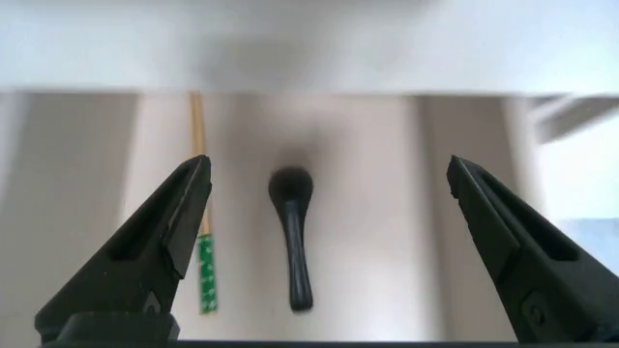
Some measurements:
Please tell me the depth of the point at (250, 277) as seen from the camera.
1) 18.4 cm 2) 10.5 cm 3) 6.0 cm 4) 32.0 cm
4)
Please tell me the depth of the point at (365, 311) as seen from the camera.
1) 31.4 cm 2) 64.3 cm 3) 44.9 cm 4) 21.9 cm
1)
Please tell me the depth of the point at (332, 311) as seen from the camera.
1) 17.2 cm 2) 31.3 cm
2)
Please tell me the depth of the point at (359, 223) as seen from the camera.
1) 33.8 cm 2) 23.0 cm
1)
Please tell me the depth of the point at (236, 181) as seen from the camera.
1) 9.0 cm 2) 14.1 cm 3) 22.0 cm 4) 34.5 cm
4)
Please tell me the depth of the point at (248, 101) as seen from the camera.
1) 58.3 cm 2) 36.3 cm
2)
